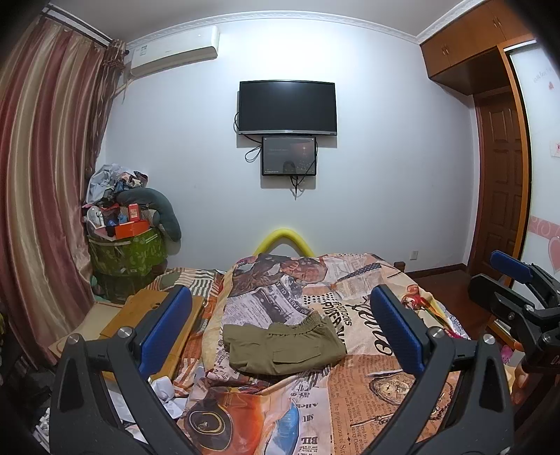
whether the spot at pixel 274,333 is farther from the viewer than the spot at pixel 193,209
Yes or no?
no

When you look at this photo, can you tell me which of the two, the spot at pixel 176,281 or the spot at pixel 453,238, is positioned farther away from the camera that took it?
the spot at pixel 453,238

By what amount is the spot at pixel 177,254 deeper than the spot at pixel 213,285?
about 71 centimeters

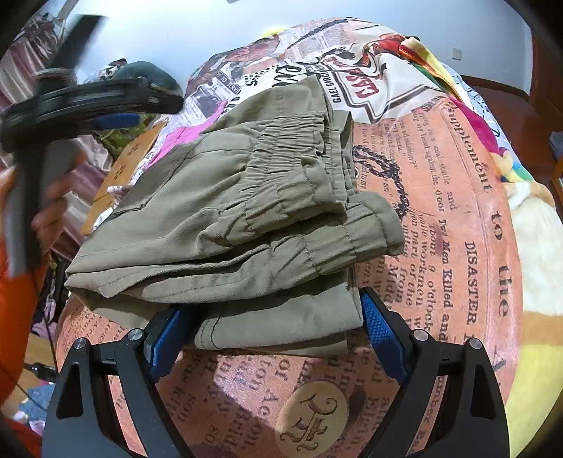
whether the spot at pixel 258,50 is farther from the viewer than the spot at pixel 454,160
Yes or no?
yes

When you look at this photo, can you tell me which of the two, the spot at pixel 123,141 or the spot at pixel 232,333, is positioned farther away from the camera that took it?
the spot at pixel 123,141

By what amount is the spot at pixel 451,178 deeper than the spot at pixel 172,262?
about 5 centimeters

